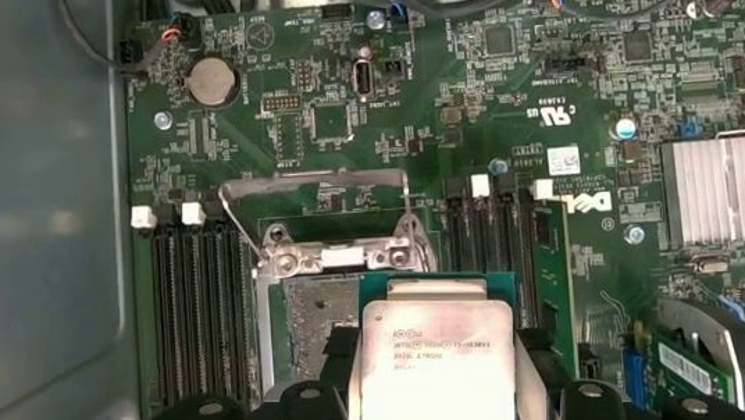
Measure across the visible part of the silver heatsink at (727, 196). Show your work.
Actual size: about 4.0 cm
Edges: (722, 139), (732, 240)
Size in pixels = sqrt((732 - 722)^2 + (240 - 139)^2) = 101 px
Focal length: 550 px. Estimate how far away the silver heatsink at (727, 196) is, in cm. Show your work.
Distance from the camera = focal length * actual size / size in pixels = 550 * 4.0 / 101 = 21.8 cm
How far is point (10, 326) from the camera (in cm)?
16.5
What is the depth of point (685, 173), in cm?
21.9
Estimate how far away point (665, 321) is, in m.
0.199
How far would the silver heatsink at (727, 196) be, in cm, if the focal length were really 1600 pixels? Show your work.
Distance from the camera = focal length * actual size / size in pixels = 1600 * 4.0 / 101 = 63.4 cm
